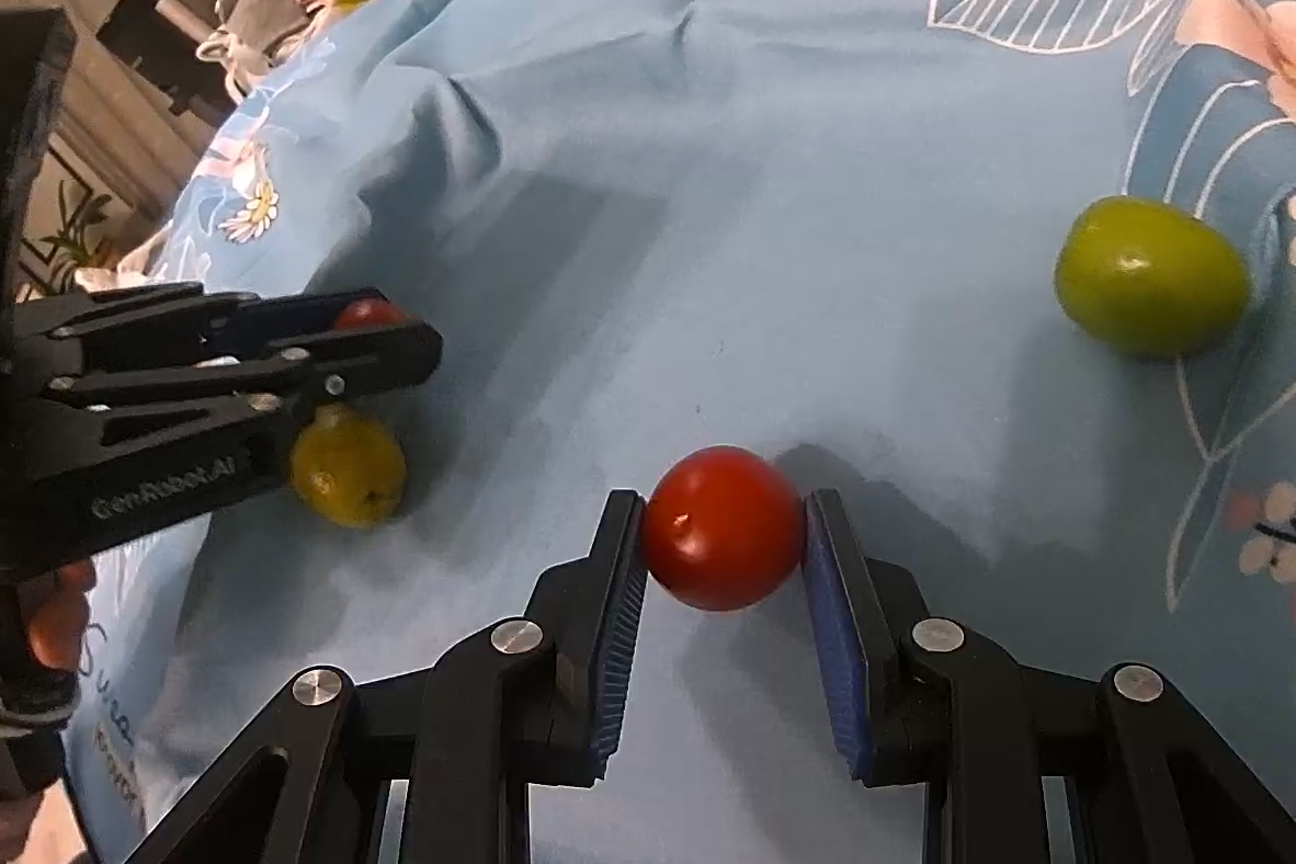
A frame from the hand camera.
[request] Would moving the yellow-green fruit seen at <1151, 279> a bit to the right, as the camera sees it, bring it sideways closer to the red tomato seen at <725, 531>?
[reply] no
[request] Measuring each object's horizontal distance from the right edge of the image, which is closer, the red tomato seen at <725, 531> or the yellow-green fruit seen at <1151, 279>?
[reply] the yellow-green fruit
